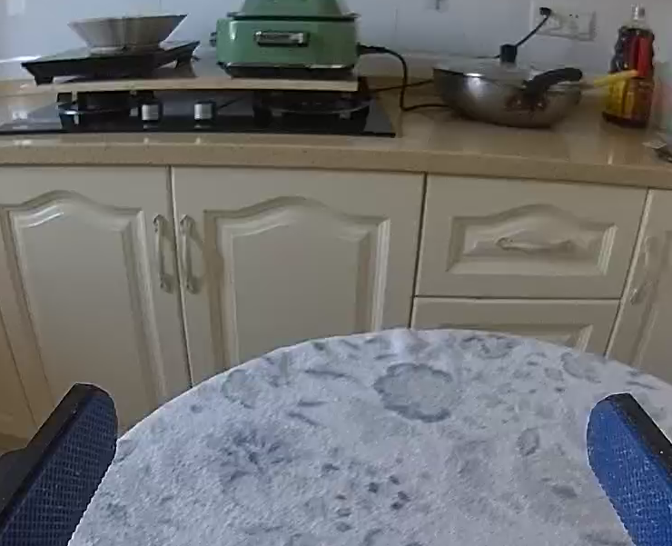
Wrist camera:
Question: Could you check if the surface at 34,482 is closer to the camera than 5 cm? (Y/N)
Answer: N.

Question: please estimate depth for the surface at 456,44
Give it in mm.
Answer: I'd estimate 1279 mm.

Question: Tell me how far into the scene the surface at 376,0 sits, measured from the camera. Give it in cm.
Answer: Depth: 123.8 cm.

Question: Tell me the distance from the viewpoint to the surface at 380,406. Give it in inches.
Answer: Roughly 17.7 in.

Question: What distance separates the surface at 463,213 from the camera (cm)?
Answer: Maybe 88.6 cm.

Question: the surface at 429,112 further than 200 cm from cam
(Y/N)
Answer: N.

